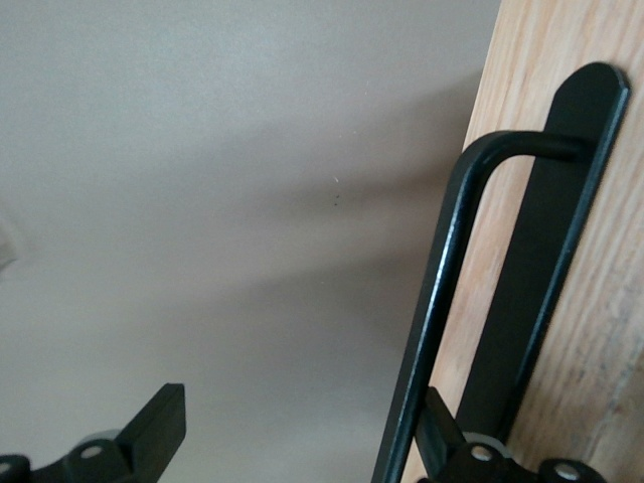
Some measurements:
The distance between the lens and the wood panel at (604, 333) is 11 cm.
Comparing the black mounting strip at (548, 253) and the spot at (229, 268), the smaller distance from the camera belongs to the black mounting strip at (548, 253).
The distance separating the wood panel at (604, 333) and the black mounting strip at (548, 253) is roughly 3 cm.
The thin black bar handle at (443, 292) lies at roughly 11 cm from the camera.
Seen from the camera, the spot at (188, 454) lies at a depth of 46 cm.
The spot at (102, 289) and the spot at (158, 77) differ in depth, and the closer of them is the spot at (158, 77).
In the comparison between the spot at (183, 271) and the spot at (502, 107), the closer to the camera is the spot at (502, 107).
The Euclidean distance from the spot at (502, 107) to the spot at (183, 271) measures 31 cm.
